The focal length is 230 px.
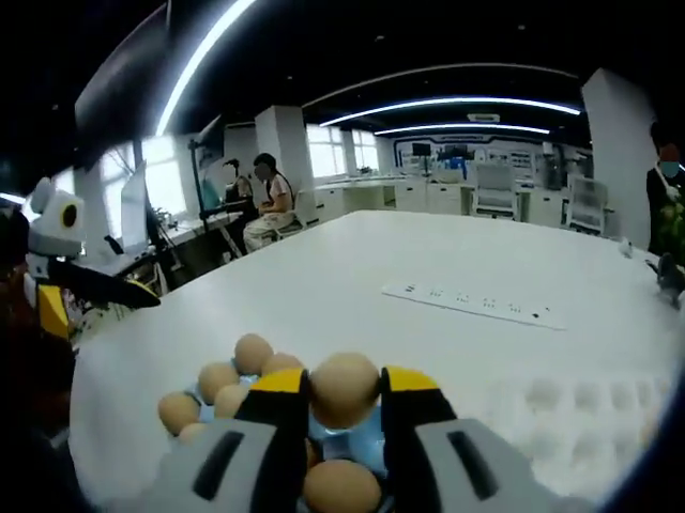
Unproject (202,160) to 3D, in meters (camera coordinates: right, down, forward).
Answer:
(-1.148, -0.834, 1.396)

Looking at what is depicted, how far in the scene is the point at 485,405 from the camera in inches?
5.37

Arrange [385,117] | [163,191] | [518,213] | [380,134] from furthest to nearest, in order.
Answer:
[380,134] > [385,117] > [163,191] > [518,213]

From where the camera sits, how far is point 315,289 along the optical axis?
380 millimetres

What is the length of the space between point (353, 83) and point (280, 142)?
1708 millimetres

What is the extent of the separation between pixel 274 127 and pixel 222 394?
14.263ft

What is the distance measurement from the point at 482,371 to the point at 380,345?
115 mm

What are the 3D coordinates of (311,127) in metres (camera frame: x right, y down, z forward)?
(-0.848, -3.437, 4.842)

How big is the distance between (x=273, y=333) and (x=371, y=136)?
712.1cm

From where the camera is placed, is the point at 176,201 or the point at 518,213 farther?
the point at 176,201

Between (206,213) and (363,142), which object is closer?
(206,213)

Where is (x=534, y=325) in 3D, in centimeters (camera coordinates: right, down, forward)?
(24.0, 7.8, 20.2)

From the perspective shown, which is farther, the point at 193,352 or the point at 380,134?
the point at 380,134

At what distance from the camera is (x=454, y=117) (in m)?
4.575

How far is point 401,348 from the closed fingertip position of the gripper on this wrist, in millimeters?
116

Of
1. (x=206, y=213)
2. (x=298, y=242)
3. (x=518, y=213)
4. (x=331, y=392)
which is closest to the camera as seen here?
(x=331, y=392)

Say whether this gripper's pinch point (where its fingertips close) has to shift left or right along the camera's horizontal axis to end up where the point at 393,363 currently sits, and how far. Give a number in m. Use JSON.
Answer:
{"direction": "right", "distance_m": 0.037}

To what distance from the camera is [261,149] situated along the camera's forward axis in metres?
3.771

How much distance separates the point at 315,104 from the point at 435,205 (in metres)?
3.508

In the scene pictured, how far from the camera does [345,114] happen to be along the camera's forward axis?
14.828 ft

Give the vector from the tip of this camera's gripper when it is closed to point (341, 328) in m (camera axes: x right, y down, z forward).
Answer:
(-0.016, 0.025, 0.146)

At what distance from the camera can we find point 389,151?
609.3cm

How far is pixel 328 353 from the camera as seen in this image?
23.6 centimetres

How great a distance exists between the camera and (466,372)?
0.581ft

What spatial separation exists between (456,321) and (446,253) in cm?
23.1

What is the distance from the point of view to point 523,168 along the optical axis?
167.72 inches

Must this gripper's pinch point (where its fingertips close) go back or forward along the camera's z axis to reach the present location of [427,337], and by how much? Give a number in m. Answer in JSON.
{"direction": "forward", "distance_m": 0.108}
